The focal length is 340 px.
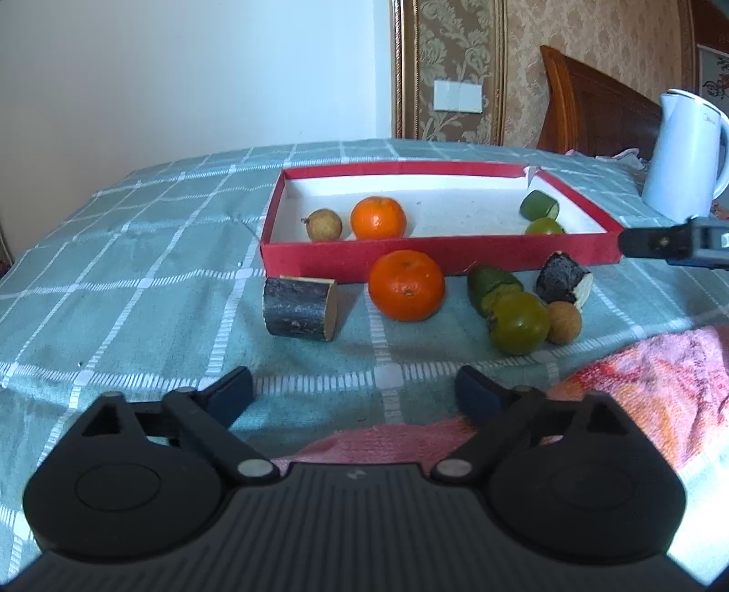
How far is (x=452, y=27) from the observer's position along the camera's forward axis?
0.705 meters

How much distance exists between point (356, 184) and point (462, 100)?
708mm

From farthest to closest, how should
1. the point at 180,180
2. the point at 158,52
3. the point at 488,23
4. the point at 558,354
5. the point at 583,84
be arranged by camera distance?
the point at 583,84
the point at 488,23
the point at 158,52
the point at 180,180
the point at 558,354

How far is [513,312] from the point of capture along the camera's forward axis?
15.9 centimetres

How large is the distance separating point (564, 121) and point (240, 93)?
3.366 feet

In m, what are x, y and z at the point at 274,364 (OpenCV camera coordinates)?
(-0.041, 0.039, 0.166)

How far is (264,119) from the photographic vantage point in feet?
2.556

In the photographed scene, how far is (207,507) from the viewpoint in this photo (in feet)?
0.150

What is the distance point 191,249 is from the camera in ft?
0.903

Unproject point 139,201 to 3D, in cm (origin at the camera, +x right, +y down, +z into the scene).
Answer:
(-30.6, -12.3, 40.2)

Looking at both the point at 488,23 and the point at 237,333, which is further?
the point at 488,23

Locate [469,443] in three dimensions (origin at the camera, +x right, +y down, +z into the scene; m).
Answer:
(0.026, 0.036, 0.069)

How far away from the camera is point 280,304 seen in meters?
0.167

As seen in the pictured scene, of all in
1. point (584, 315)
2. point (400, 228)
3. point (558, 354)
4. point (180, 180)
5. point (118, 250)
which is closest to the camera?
point (558, 354)

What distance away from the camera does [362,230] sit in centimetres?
24.6

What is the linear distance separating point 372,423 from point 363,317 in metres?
0.073

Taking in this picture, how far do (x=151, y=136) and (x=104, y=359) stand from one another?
76.8 cm

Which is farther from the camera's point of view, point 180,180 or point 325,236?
point 180,180

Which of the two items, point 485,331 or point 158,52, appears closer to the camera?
point 485,331

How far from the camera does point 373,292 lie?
7.41 inches

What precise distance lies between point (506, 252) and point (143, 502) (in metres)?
0.236

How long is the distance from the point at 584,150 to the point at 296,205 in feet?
3.957

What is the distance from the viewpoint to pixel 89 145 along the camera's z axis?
620 millimetres
